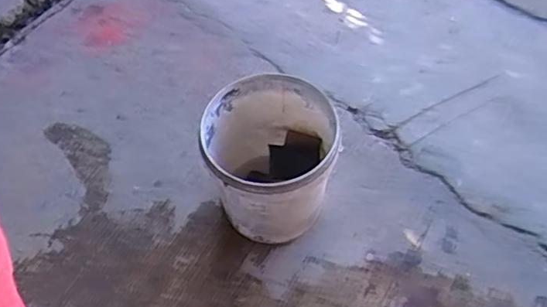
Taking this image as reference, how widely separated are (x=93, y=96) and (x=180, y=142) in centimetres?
31.6

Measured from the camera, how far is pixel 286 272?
4.302ft

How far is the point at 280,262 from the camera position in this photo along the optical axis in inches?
52.26

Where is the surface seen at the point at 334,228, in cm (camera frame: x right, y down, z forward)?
(15.4, 18.9, 137.5)

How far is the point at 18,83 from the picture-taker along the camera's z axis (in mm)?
1635

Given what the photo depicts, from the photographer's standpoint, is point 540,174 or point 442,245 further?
point 540,174

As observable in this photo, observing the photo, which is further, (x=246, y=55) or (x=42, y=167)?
(x=246, y=55)

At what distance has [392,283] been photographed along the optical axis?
1304mm

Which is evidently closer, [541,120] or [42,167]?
[42,167]

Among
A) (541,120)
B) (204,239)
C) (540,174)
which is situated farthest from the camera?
(541,120)

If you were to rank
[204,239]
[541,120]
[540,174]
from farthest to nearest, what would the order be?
1. [541,120]
2. [540,174]
3. [204,239]

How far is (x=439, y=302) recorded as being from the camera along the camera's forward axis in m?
1.29

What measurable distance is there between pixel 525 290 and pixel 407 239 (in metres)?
0.29

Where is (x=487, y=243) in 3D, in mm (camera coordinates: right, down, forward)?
(532, 225, 1359)

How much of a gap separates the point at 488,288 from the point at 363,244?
0.31 meters

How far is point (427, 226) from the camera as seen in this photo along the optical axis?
1.39m

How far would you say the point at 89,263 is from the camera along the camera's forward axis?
132.1cm

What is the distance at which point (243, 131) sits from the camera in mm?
1408

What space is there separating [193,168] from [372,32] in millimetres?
850

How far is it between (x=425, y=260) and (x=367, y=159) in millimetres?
314

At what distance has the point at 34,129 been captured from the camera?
154.2 cm

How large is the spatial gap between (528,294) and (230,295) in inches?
27.63

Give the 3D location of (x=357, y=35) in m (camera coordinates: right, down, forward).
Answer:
(0.291, -0.408, 1.889)
